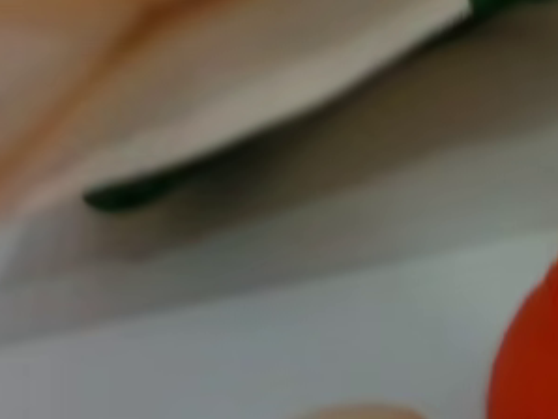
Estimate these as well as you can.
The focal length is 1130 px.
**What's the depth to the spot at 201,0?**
0.459 m

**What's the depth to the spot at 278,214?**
0.392 m

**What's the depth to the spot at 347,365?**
0.325 m

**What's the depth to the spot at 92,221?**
0.431 m

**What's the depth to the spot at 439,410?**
0.301 m

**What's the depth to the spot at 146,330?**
0.370 m

